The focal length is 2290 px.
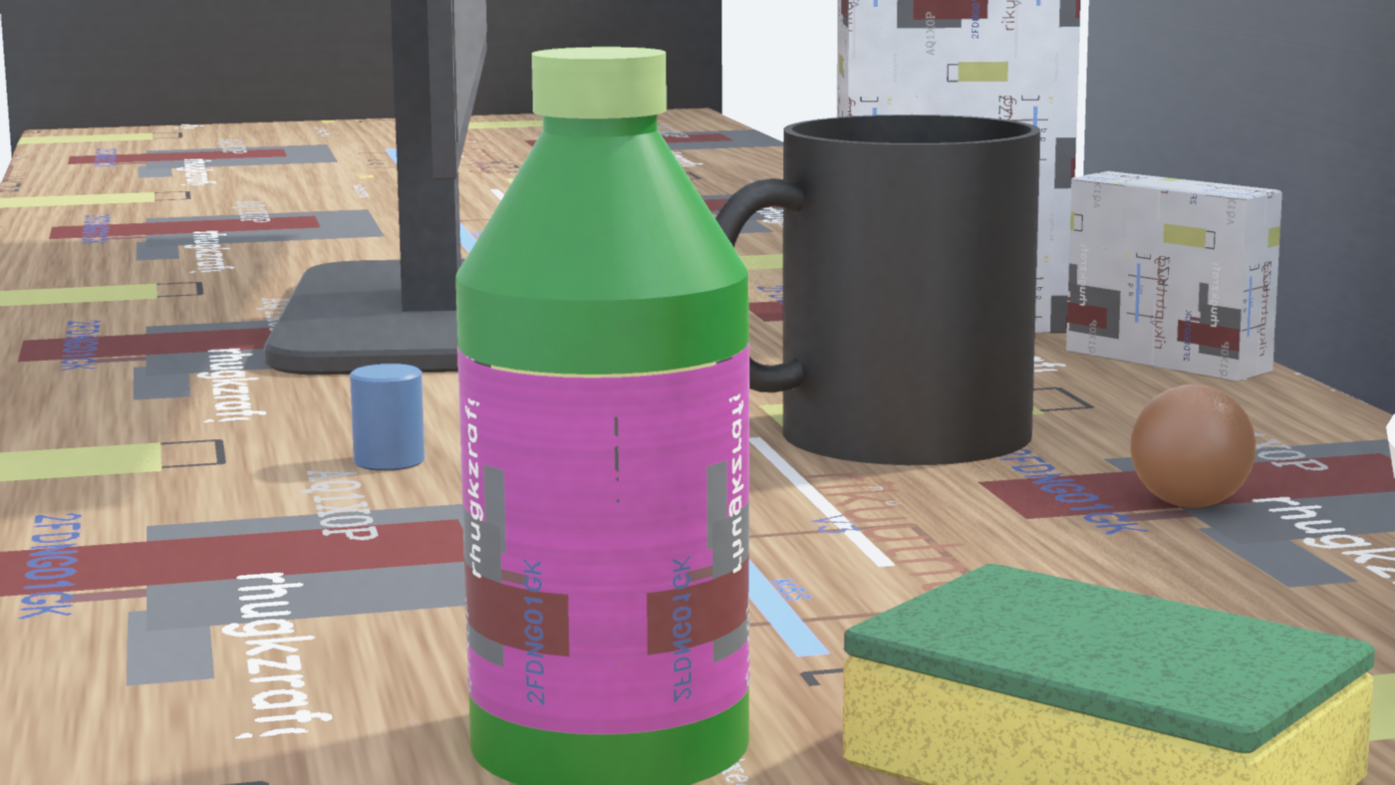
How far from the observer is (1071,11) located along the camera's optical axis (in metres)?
0.980

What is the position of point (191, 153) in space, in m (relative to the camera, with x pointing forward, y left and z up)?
(1.641, 0.362, 0.171)

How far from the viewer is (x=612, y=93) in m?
0.502

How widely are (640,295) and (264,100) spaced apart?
4.556 ft

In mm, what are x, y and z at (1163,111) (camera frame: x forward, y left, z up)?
(1852, -377, 228)

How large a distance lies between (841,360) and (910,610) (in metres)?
0.262

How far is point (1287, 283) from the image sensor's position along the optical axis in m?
1.663

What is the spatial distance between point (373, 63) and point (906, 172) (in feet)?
3.713

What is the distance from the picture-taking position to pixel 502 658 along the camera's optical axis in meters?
0.522

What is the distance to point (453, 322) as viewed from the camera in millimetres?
996

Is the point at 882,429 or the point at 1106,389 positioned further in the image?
the point at 1106,389

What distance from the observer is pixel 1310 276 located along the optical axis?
1.629 meters

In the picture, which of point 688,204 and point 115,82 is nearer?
point 688,204

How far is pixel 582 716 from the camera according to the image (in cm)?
51.5

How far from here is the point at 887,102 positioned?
987 millimetres

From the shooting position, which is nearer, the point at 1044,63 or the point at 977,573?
the point at 977,573

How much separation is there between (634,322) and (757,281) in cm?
64.7
